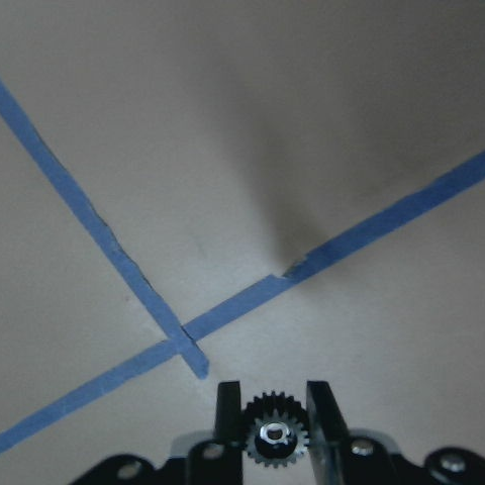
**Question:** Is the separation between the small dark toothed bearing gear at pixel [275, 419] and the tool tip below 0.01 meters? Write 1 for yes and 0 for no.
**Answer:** 0

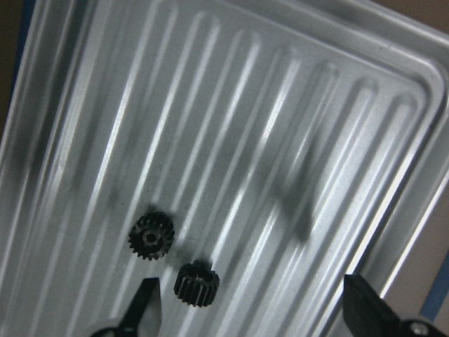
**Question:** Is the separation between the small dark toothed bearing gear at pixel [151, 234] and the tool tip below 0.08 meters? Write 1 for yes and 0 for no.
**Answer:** 1

